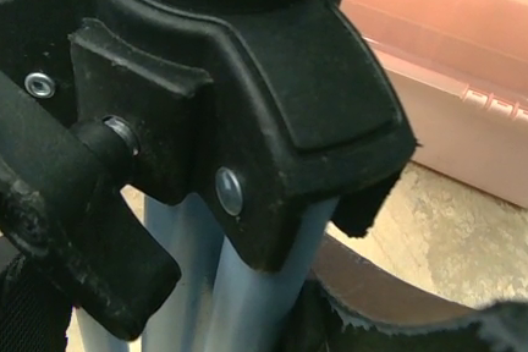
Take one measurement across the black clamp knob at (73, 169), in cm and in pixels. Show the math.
Physical span ≈ 2.3 cm
Edges: (6, 237), (120, 123)
Span in the image = √((120 − 6)² + (237 − 123)²) = 161 px
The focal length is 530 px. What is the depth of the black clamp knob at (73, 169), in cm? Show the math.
Depth = focal length × physical span ÷ span in the image = 530 × 2.3 ÷ 161 = 7.6 cm
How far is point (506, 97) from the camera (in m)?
0.422
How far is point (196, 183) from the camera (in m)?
0.082
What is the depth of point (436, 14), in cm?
42.3
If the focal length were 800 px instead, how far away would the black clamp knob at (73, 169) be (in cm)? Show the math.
Depth = focal length × physical span ÷ span in the image = 800 × 2.3 ÷ 161 = 11.4 cm
